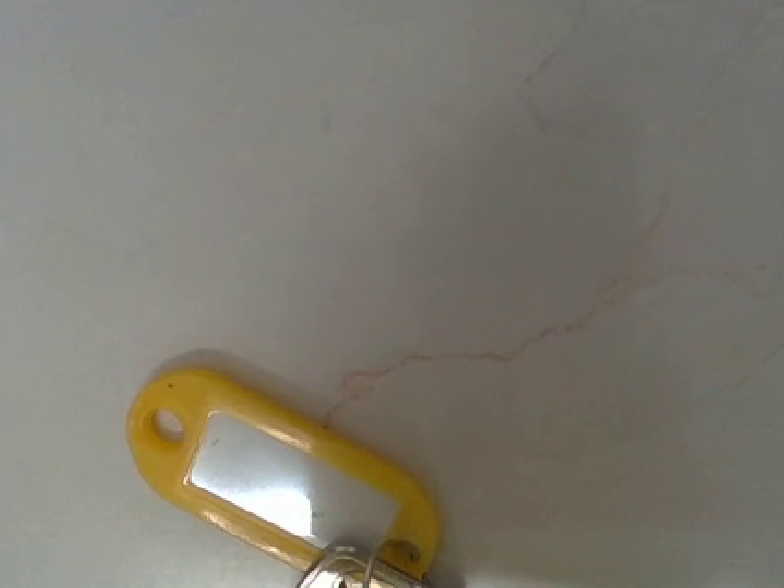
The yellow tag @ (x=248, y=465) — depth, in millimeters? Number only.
108
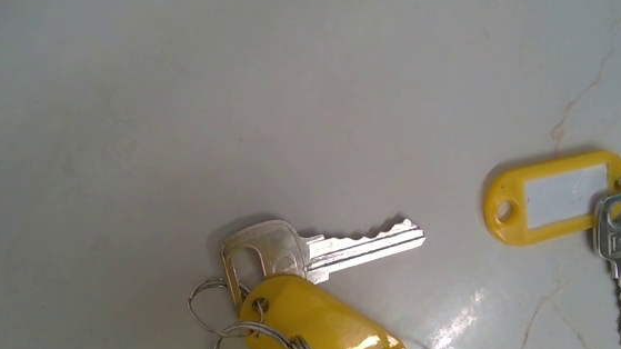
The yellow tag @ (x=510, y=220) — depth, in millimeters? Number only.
121
